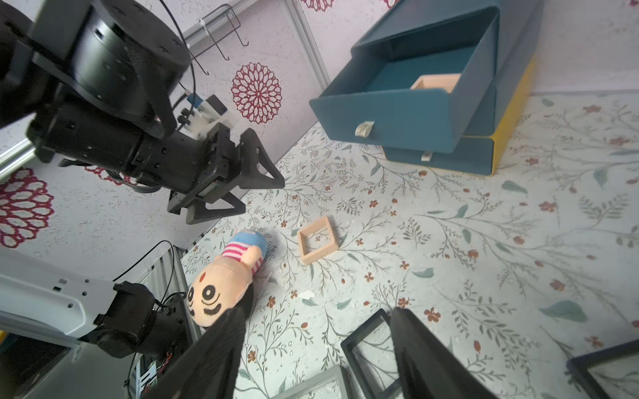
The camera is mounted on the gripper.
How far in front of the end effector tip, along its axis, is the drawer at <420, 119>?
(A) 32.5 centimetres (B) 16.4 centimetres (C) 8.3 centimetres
B
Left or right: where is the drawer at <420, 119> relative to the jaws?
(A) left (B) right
B
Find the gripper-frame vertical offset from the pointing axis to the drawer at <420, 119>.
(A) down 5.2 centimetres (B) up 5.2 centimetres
B
